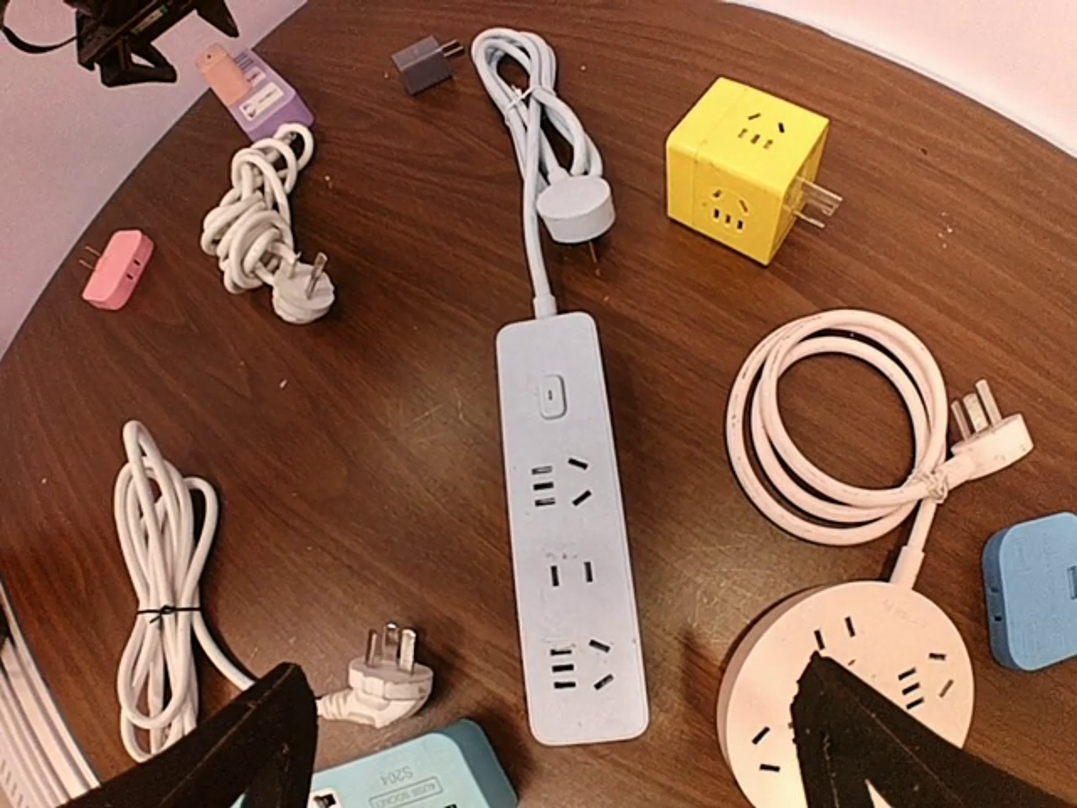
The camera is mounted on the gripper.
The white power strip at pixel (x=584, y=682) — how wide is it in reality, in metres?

0.042 metres or so.

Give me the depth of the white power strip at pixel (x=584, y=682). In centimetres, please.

It's 18.9 centimetres away.

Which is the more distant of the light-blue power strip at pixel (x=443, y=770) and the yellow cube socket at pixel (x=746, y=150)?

The farther one is the yellow cube socket.

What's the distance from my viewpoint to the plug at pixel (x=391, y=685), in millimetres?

Approximately 197 millimetres.

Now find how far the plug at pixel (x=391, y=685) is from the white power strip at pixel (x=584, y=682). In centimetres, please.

roughly 7.5 centimetres

